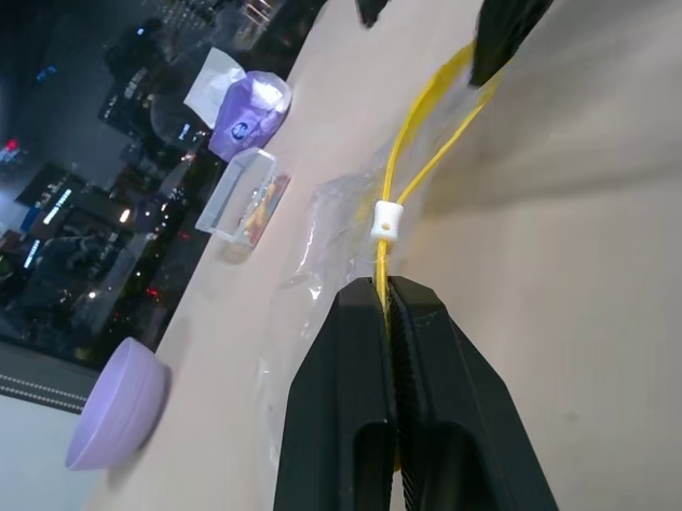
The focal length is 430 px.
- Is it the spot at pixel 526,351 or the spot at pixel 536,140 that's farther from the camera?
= spot at pixel 536,140
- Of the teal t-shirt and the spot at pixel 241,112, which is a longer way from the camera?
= Not in the image
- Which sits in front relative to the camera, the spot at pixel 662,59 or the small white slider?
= small white slider
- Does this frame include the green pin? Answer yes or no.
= No
